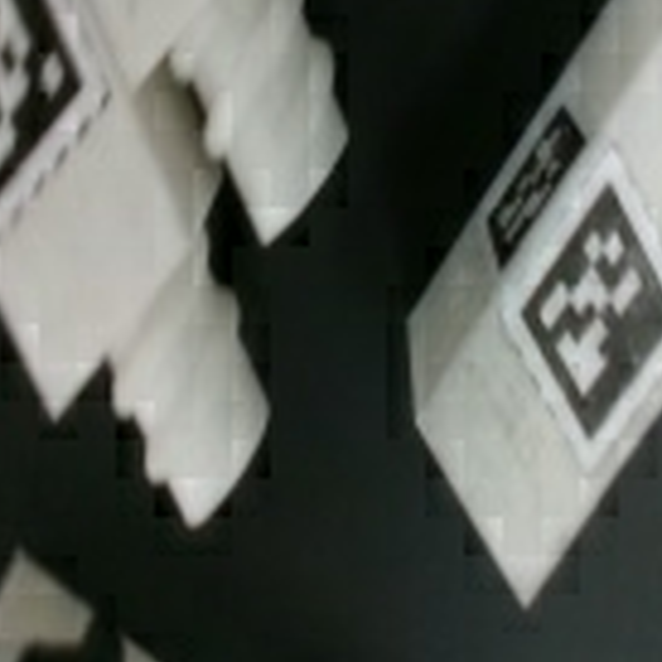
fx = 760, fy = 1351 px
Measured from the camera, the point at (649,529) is 168mm away.
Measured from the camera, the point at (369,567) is 173mm away.
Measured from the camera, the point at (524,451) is 134mm away.
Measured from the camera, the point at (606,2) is 146mm away.
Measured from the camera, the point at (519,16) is 148mm away.
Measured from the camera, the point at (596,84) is 133mm away.
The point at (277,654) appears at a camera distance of 179mm.
